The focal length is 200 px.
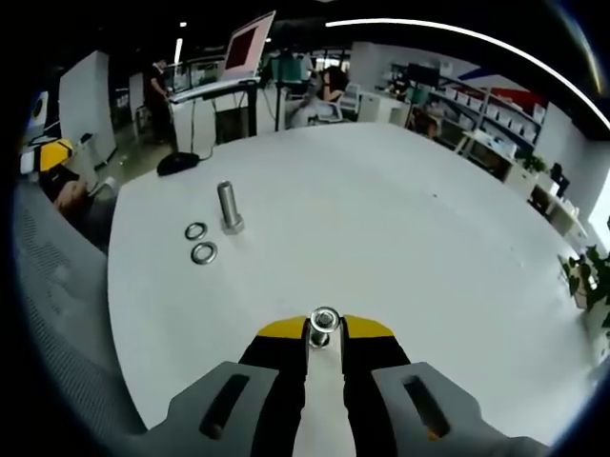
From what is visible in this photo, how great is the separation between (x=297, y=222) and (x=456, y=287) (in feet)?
0.784

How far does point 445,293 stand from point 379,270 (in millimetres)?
95

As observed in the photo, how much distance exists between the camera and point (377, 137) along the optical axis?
2.188 ft

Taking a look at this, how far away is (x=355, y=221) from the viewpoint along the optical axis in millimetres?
294

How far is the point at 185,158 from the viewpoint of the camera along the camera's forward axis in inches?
14.62

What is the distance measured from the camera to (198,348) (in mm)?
139

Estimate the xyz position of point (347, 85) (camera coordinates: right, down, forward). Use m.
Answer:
(0.342, -1.672, 1.921)

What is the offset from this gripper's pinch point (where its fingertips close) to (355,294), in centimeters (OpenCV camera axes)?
(2.9, 1.6, 7.7)

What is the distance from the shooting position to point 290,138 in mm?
550

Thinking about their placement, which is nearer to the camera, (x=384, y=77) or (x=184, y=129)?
(x=184, y=129)

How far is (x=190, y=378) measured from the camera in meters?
0.115

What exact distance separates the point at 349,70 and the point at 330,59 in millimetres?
619

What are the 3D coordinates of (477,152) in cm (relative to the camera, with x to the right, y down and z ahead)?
(341.6, -161.9, 312.7)

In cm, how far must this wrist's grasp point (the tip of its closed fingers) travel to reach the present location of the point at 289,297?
8.1

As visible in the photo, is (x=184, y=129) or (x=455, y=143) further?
(x=455, y=143)

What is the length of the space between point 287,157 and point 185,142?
184.3cm

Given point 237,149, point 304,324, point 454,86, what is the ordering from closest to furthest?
point 304,324 → point 237,149 → point 454,86

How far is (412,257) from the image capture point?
0.251 meters

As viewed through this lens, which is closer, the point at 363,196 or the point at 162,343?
the point at 162,343

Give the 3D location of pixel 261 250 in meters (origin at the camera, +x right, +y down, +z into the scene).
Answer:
(-0.068, 0.028, 0.236)

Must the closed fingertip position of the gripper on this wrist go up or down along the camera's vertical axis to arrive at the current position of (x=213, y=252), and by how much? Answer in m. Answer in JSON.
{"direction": "up", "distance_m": 0.025}

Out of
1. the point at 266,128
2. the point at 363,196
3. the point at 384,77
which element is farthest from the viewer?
the point at 384,77

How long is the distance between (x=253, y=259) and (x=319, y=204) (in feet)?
0.463

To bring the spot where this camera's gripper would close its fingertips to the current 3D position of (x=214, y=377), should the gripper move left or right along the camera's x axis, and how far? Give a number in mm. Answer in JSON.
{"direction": "left", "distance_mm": 46}

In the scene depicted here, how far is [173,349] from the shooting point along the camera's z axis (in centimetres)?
13.0

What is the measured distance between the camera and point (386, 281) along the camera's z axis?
22.0 cm

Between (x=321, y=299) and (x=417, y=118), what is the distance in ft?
15.194
